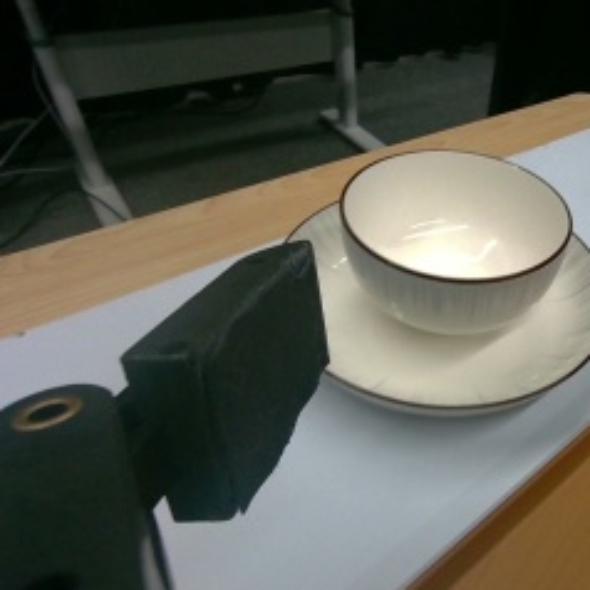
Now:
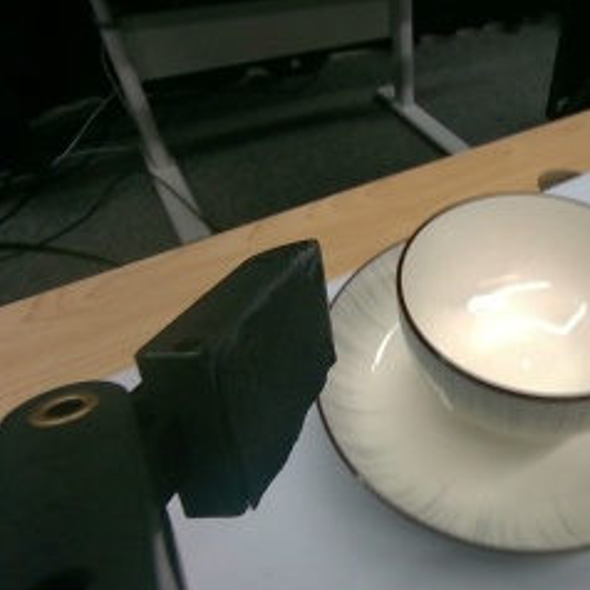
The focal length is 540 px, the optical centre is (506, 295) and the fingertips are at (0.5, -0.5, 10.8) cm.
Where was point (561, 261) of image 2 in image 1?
[478, 206]
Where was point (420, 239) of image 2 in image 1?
[358, 180]
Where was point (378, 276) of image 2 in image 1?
[324, 225]
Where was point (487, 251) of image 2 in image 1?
[417, 196]
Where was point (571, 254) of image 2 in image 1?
[486, 197]
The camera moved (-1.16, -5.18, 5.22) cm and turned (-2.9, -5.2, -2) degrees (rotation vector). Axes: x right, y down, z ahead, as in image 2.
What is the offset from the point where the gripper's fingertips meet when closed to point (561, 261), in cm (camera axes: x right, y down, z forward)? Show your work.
Same point in image 1: (478, 206)
Lens distortion: small
Corrected for the turn = (478, 206) rotated by (2.9, 5.2, 2) degrees = (531, 178)
Shift in y = 178 - 261 = -83 px
Pixels from centre = 178 - 295 = -117 px
Depth = (focal length · move down - pixels from centre · move ahead) / shift = (540 · (-5.18) - (-117) · 5.22) / (-83) = (-2797.2 - (-610.74)) / (-83) = -2186.46 / (-83) = 26.3 cm
Right of the camera = (x - centre x) · depth / focal length = (561 - 506) · 26.3 / 540 = 2.7 cm
Down from the camera = (y - centre y) · depth / focal length = (261 - 295) · 26.3 / 540 = -1.7 cm
Offset = (right, down, depth) - fingertips = (2.7, -1.7, 26.3) - (0.5, -0.5, 10.8) = (2.2, -1.2, 15.5) cm
Between the fingers? no
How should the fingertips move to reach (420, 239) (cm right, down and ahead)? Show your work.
Same point in image 1: (358, 180)
Lens distortion: small
Corrected for the turn = (358, 180) rotated by (2.9, 5.2, 2) degrees = (413, 149)
Shift in y = 149 - 239 = -90 px
Pixels from centre = 149 - 295 = -146 px
Depth = (focal length · move down - pixels from centre · move ahead) / shift = (540 · (-5.18) - (-146) · 5.22) / (-90) = (-2797.2 - (-762.12)) / (-90) = -2035.08 / (-90) = 22.6 cm
Right of the camera = (x - centre x) · depth / focal length = (420 - 506) · 22.6 / 540 = -3.6 cm
Down from the camera = (y - centre y) · depth / focal length = (239 - 295) · 22.6 / 540 = -2.3 cm
Offset = (right, down, depth) - fingertips = (-3.6, -2.3, 22.6) - (0.5, -0.5, 10.8) = (-4.1, -1.8, 11.8) cm
Between the fingers? no
